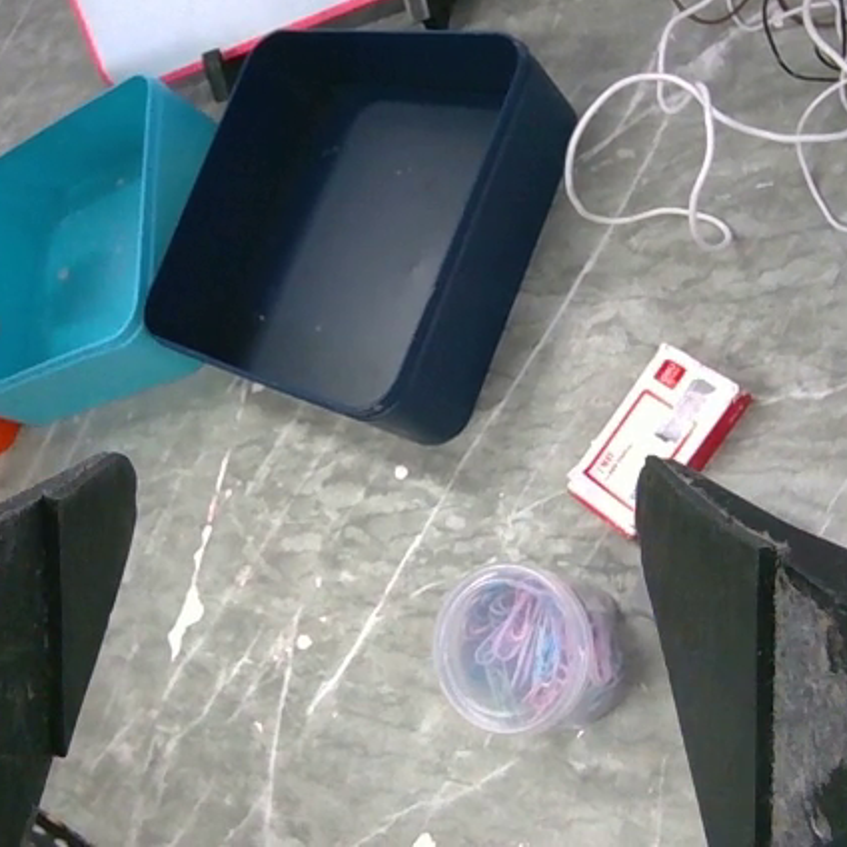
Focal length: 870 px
Please estimate how far the navy bin at pixel column 350, row 246 lies ahead of the gripper tips along its pointing axis.
[A] 10.8 inches
[B] 4.7 inches
[C] 7.1 inches
[D] 16.4 inches
A

Please estimate how far the red-and-white box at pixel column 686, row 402 lies ahead of the gripper tips along its pointing axis.
[A] 10.5 inches
[B] 4.9 inches
B

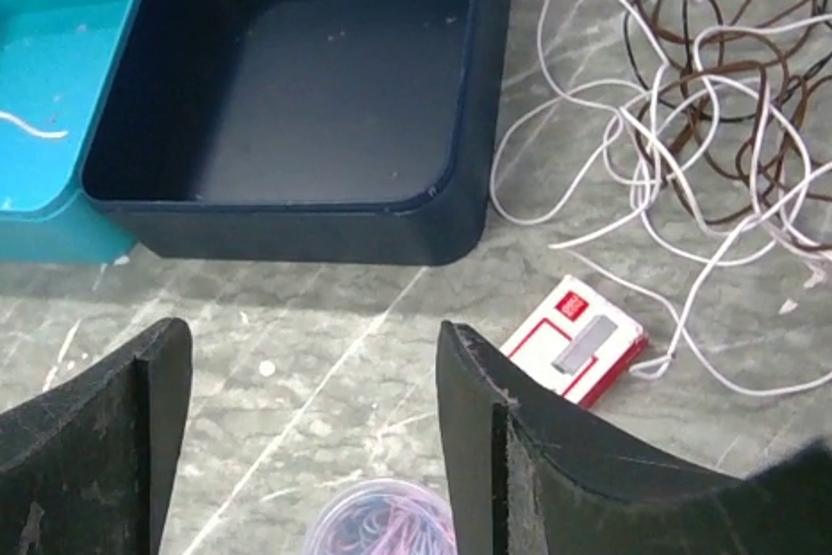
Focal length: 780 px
Please estimate how far the navy bin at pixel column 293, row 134 lies ahead of the gripper tips along its pointing axis.
[A] 4.4 inches
[B] 17.5 inches
[C] 8.8 inches
[D] 34.9 inches
C

Please estimate how far the red-and-white box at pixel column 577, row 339 lies ahead of the gripper tips along its pointing axis.
[A] 2.1 inches
[B] 4.8 inches
[C] 3.2 inches
C

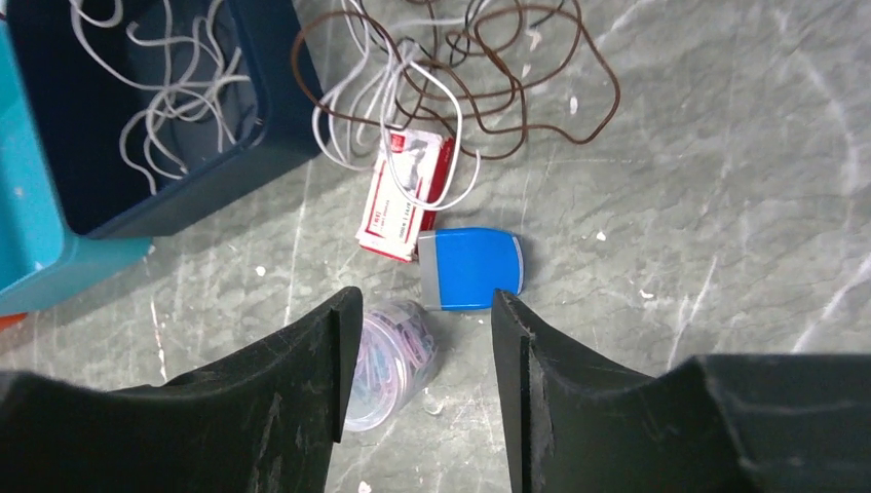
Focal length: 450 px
Please estimate how far the navy bin at pixel column 85, row 103 lies ahead of the gripper tips along its pointing axis.
[A] 12.2 inches
[B] 8.1 inches
B

